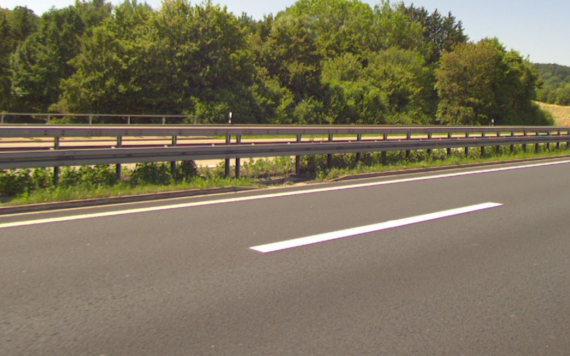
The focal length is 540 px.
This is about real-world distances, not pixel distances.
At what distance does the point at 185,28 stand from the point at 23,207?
2700cm

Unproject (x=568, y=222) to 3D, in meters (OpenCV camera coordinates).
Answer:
(4.23, 0.63, 8.34)

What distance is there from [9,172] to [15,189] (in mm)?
454

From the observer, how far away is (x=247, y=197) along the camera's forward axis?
11.0 metres

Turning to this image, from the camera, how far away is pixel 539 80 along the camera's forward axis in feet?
208

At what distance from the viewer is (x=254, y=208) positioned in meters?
9.51

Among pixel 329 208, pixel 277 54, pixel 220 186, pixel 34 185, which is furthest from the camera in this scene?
pixel 277 54

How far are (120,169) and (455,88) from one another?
50.9m

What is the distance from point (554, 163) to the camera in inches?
800

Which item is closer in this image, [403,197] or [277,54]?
[403,197]

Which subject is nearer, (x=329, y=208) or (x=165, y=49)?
(x=329, y=208)

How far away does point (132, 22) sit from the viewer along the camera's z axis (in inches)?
1393

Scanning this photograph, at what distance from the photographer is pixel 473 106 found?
56.1 m

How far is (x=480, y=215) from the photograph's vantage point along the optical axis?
29.5 ft

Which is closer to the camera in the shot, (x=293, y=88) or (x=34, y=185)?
(x=34, y=185)

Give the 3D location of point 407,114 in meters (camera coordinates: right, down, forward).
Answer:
(10.65, -5.37, 47.28)

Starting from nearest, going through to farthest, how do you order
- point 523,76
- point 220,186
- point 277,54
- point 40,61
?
point 220,186 < point 277,54 < point 523,76 < point 40,61

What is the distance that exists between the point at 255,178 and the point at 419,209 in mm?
4984

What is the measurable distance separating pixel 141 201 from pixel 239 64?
2787 centimetres

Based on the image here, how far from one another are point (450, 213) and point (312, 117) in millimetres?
29501

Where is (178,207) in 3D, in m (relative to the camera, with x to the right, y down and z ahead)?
(-1.91, 0.50, 9.68)

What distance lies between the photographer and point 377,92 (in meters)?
44.8

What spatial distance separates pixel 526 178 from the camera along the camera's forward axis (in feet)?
48.5
